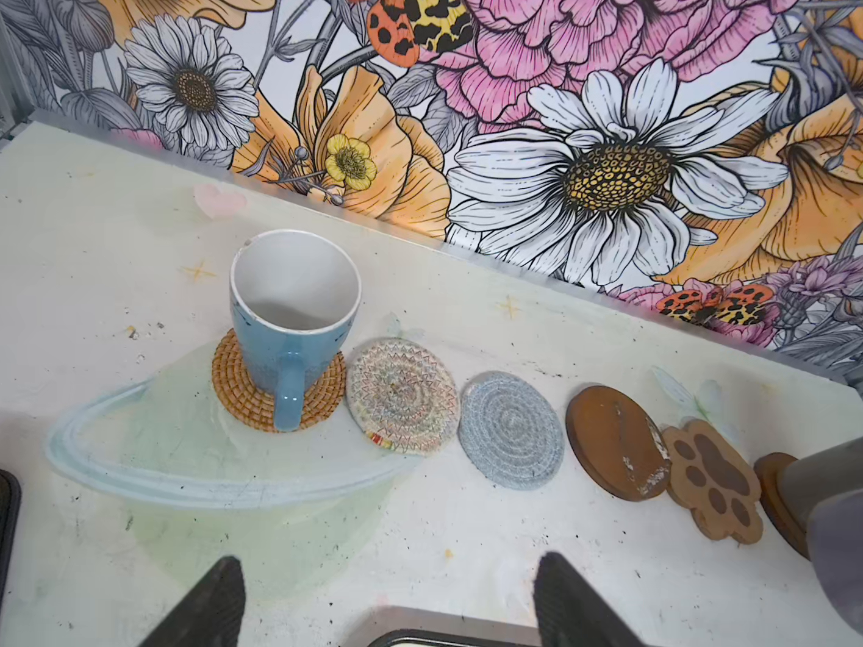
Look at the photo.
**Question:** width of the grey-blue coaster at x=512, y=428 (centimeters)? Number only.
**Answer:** 10.8

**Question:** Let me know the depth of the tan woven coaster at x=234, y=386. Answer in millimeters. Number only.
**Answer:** 322

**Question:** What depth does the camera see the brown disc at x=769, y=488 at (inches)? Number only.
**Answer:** 17.0

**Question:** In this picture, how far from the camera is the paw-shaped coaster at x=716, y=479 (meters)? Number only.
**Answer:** 0.422

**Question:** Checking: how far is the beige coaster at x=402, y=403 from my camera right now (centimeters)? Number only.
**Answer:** 35.8

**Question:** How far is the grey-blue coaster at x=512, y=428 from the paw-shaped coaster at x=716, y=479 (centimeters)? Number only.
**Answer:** 23.4

